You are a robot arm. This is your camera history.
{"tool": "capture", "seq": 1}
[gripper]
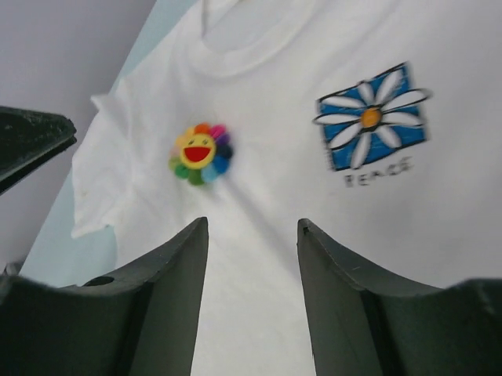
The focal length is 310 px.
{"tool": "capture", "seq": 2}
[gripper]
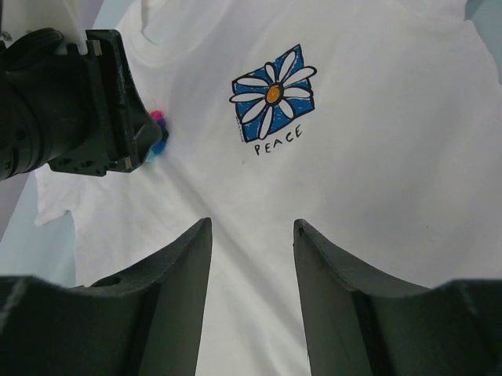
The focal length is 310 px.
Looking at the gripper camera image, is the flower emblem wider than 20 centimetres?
No.
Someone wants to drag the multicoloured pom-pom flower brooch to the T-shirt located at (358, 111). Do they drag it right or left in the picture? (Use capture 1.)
Right.
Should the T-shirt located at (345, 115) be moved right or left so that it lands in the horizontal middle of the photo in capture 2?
Left.
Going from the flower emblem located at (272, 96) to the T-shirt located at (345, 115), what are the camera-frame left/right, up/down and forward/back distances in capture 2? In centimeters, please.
Right 5.4 centimetres, down 2.8 centimetres, back 4.3 centimetres.
